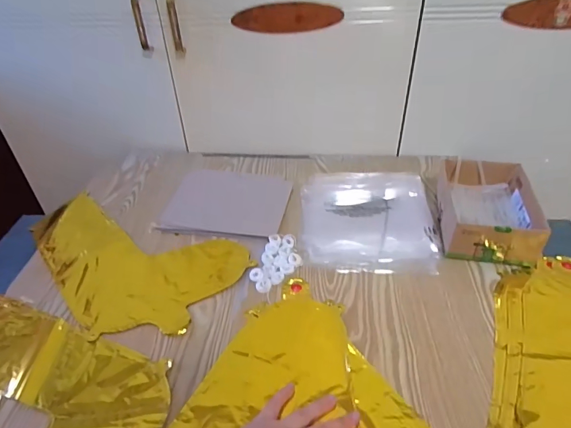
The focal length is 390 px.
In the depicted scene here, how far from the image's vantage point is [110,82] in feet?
4.354

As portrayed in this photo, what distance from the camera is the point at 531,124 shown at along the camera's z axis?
854mm

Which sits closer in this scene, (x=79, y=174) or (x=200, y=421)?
(x=200, y=421)

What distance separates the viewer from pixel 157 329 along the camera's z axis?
0.511 meters

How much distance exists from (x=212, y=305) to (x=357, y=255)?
0.764 ft

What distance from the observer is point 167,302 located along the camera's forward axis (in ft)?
1.784

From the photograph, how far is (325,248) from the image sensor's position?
624 millimetres

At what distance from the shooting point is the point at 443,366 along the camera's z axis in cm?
46.8

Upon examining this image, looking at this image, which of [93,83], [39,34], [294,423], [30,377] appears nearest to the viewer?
[294,423]

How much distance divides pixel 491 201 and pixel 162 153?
2.180ft

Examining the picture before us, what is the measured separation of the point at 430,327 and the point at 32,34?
4.251 ft

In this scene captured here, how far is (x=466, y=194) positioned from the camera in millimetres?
676

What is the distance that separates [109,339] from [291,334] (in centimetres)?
23.6

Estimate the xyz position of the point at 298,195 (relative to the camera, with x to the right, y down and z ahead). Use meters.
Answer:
(0.024, -0.034, 0.742)

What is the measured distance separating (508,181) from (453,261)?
203 mm

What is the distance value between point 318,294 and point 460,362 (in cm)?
19.1

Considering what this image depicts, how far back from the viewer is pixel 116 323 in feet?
1.713

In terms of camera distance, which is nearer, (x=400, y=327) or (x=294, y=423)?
(x=294, y=423)

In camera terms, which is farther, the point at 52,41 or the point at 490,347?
the point at 52,41

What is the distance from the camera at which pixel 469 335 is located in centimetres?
49.7

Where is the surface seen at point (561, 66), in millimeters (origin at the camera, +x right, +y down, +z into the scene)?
(541, -290, 784)

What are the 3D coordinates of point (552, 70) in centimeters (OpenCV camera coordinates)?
(53.0, -28.5, 79.4)

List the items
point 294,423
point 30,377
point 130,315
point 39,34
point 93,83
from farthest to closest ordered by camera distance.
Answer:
point 93,83 → point 39,34 → point 130,315 → point 30,377 → point 294,423
